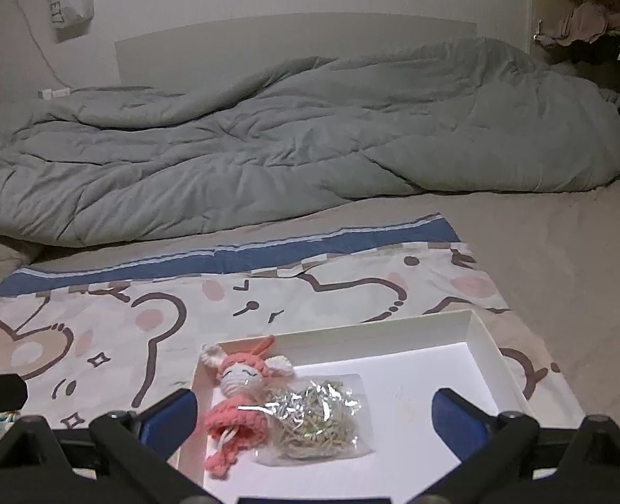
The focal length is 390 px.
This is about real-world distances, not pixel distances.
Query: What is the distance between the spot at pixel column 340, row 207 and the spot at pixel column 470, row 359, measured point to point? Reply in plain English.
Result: The distance is about 17.3 inches.
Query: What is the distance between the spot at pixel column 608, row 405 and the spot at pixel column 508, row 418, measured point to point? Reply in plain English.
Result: The distance is about 16.6 inches.
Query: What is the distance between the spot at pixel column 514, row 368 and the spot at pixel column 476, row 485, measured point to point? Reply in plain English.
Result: The distance is about 15.4 inches.
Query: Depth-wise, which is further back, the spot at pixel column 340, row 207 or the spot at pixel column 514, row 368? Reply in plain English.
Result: It would be the spot at pixel column 340, row 207.
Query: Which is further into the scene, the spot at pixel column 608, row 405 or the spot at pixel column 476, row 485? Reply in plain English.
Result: The spot at pixel column 608, row 405 sits farther back.
